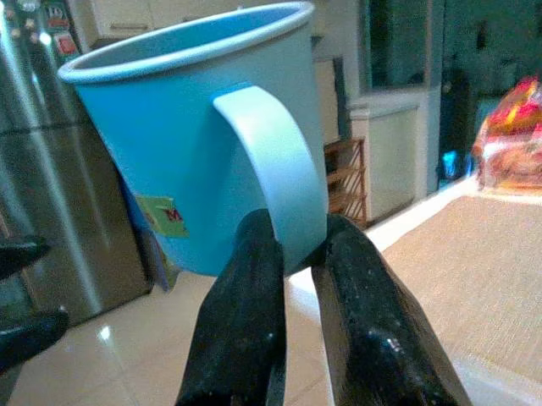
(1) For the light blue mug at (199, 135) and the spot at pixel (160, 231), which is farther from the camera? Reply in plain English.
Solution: The spot at pixel (160, 231) sits farther back.
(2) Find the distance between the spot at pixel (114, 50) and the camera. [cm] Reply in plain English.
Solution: Somewhere near 14.2 cm.
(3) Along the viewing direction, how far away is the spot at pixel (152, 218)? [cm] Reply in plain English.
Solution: About 12.5 cm.
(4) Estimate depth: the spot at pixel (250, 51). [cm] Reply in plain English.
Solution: Around 8.8 cm.
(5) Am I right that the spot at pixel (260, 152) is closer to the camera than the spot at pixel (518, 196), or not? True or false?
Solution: true
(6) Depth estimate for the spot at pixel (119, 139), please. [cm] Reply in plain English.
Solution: The camera is 10.2 cm from the spot at pixel (119, 139).
